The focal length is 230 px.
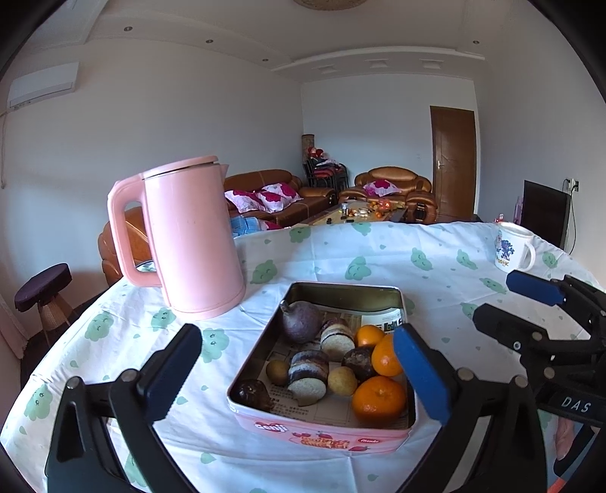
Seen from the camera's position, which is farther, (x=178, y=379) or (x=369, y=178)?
(x=369, y=178)

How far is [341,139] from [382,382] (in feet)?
15.448

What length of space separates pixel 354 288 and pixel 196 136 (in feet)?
9.547

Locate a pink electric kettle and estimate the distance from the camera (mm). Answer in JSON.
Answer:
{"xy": [189, 236], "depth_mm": 284}

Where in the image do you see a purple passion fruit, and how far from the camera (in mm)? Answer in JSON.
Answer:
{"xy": [301, 321], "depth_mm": 246}

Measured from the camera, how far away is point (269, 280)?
415mm

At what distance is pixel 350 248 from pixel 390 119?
4.296m

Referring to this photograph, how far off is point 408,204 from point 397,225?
9.743 ft

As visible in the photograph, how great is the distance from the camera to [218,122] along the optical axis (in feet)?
8.579

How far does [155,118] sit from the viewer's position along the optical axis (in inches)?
72.63

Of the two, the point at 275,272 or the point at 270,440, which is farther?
the point at 275,272

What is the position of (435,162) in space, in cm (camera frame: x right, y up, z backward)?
(253.9, 176.3, -341.6)

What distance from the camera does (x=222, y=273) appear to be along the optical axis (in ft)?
1.085

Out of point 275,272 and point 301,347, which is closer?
point 301,347

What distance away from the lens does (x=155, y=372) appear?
0.065 metres

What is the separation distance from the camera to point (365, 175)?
375.6cm

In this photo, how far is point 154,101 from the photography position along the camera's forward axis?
5.745ft

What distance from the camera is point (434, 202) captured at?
291.4cm

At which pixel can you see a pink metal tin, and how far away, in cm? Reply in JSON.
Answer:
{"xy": [322, 437], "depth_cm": 13.4}

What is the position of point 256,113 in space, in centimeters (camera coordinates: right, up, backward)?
(-64.5, 236.2, -317.4)
